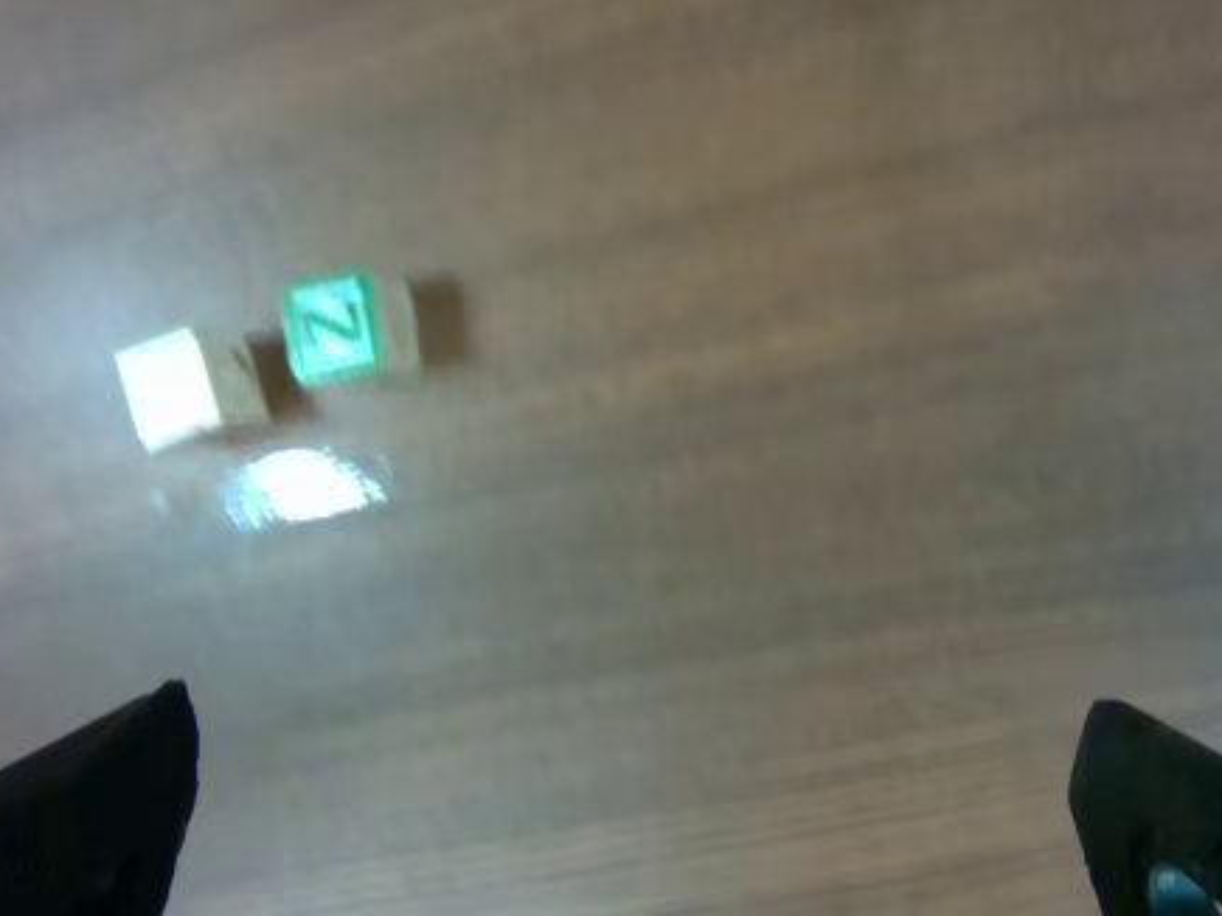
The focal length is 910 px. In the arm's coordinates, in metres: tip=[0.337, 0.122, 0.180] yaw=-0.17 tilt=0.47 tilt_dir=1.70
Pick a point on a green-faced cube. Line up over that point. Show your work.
Green-faced cube: pixel (346, 313)
Where the gripper would land: (727, 532)
Gap right in the image ≈ -0.113 m
Gap up in the image ≈ 0.067 m
Image right, in the arm's axes = (cos(yaw), sin(yaw)) = (cos(-0.17), sin(-0.17)) = (0.986, -0.169)
Image up, in the arm's axes = (-sin(yaw), cos(yaw)) = (0.169, 0.986)
Move = gap right * image right + gap up * image up = -0.113 * (0.986, -0.169) + 0.067 * (0.169, 0.986) = (-0.100, 0.085) m
New position = tip + move = (0.337, 0.122) + (-0.100, 0.085) = (0.237, 0.207) m
Length of the move = sqrt((-0.100)^2 + 0.085^2) = 0.131 m
Lined up already (within 0.02 m)? 0.131 >= 0.02, so no
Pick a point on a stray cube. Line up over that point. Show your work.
Stray cube: pixel (189, 380)
Where the gripper would land: (727, 532)
Gap right in the image ≈ -0.165 m
Gap up in the image ≈ 0.047 m
Image right, in the arm's axes = (cos(yaw), sin(yaw)) = (cos(-0.17), sin(-0.17)) = (0.986, -0.169)
Image up, in the arm's axes = (-sin(yaw), cos(yaw)) = (0.169, 0.986)
Move = gap right * image right + gap up * image up = -0.165 * (0.986, -0.169) + 0.047 * (0.169, 0.986) = (-0.155, 0.074) m
New position = tip + move = (0.337, 0.122) + (-0.155, 0.074) = (0.182, 0.196) m
Length of the move = sqrt((-0.155)^2 + 0.074^2) = 0.172 m
Lined up already (within 0.02 m)? 0.172 >= 0.02, so no
